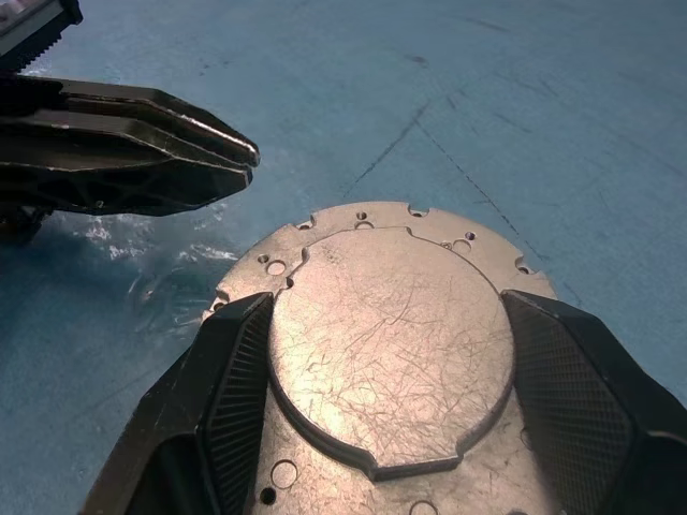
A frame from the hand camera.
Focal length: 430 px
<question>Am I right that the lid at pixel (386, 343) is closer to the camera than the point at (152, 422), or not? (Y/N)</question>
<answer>N</answer>
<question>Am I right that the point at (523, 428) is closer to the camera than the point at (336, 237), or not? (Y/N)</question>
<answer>Y</answer>
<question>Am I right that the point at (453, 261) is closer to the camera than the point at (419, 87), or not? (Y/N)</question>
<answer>Y</answer>
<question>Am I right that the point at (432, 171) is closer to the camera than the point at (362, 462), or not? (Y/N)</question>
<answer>N</answer>
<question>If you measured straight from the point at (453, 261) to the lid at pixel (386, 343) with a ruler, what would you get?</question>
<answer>2.9 cm</answer>
